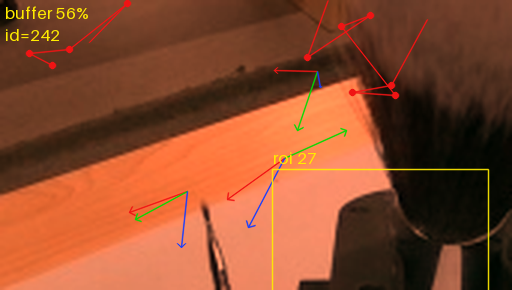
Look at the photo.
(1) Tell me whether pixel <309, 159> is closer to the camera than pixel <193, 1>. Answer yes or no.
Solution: Yes
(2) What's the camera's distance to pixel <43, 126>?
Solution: 148.9 centimeters
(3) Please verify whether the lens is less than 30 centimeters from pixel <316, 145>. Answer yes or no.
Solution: No
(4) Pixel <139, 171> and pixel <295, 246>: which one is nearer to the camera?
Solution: Pixel <295, 246>
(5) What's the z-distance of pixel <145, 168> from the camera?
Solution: 45.8 centimeters
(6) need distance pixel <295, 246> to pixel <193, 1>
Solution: 163.1 centimeters
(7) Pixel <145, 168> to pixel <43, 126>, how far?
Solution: 109.6 centimeters
